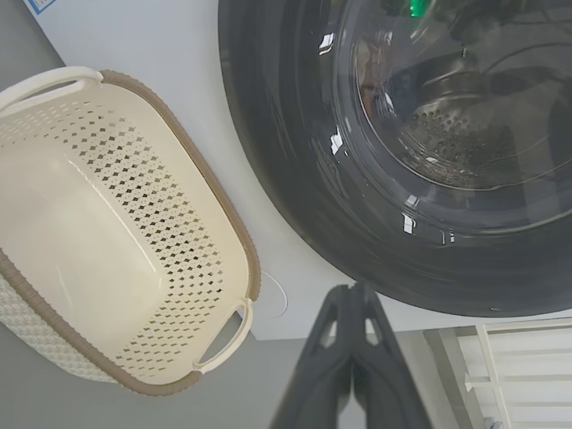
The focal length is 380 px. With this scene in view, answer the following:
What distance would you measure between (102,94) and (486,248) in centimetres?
37.5

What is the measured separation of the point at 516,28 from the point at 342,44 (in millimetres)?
143

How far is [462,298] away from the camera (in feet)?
1.187

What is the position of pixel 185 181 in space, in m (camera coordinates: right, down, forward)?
(-0.104, -0.034, 0.436)

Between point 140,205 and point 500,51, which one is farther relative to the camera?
point 140,205

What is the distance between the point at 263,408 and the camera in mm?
608

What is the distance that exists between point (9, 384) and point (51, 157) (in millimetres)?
212

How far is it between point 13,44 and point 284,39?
29.9 centimetres

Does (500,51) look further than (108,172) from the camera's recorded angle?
No

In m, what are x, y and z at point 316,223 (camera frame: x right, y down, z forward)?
(0.031, 0.009, 0.376)

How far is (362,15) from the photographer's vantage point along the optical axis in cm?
31.1

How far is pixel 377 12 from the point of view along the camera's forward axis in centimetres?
30.9

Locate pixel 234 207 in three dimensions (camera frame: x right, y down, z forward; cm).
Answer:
(-5.5, -0.7, 45.2)

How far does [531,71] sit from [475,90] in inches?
1.88

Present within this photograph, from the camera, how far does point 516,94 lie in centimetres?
30.4

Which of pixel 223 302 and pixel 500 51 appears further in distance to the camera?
pixel 223 302

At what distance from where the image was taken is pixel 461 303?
364 mm

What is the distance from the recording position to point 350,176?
14.88 inches

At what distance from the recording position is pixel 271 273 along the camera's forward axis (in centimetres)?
49.3

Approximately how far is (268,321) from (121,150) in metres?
0.286

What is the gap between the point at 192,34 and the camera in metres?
0.356
